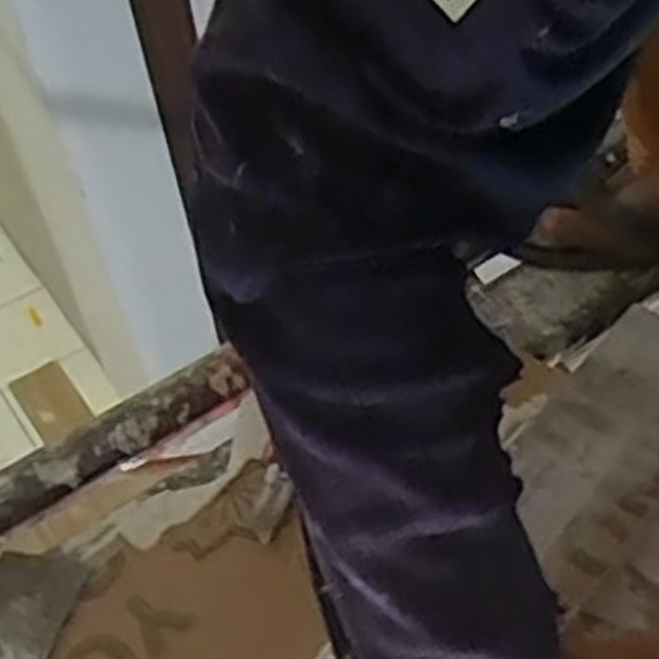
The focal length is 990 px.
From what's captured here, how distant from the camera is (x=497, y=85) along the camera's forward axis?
0.949 ft

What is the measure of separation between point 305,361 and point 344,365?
0.012m

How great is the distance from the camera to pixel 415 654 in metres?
0.301

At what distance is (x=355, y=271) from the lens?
29.2 centimetres

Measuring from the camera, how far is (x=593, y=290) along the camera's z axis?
0.662 meters

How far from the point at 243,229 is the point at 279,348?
3.7 cm

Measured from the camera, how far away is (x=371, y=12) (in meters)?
0.281

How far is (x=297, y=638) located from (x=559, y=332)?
0.278m

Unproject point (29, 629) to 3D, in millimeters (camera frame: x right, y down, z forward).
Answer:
(-160, 160, 522)

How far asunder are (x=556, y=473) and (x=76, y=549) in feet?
0.908

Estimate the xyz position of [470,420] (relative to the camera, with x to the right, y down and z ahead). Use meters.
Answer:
(0.044, 0.028, 0.303)

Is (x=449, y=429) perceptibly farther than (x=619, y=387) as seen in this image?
No

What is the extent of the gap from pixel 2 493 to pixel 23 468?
0.062 ft

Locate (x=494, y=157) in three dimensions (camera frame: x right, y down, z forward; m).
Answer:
(0.050, -0.051, 0.303)

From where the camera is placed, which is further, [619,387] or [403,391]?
[619,387]

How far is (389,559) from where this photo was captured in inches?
11.75

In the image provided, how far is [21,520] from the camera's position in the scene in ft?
1.989

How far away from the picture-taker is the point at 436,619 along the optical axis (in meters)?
0.299

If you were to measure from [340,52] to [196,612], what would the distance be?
1.096 ft

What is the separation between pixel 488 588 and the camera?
30.8cm
